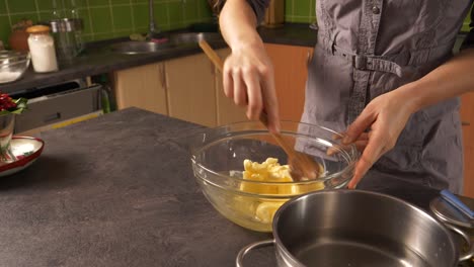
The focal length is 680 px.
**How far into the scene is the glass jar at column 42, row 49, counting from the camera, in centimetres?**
210.8 cm, roughly.

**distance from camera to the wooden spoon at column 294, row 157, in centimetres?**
110.4 cm from the camera.

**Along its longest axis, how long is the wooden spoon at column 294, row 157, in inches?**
About 11.5 in.

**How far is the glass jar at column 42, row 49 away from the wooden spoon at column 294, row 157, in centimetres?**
Roughly 126.2 cm in a straight line.

